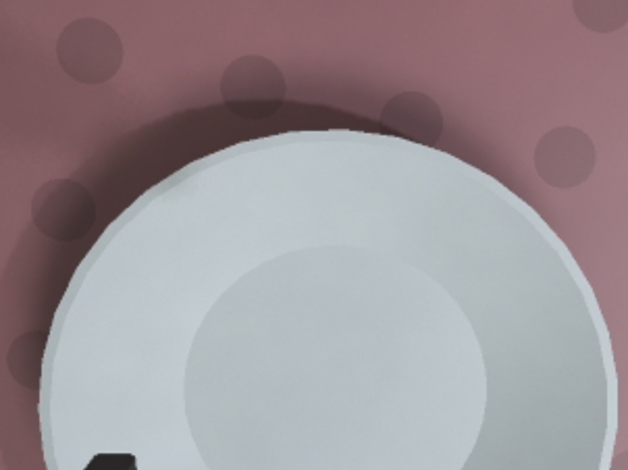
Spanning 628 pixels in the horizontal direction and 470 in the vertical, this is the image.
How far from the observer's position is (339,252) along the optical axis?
279mm

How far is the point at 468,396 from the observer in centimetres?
28.4

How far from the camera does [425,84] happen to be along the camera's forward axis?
0.891 feet

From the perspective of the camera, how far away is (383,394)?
286 mm

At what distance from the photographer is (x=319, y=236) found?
0.276 m

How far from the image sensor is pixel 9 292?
292mm

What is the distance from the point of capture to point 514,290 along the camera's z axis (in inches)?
10.54

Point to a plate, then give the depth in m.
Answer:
[335, 400], 0.287 m
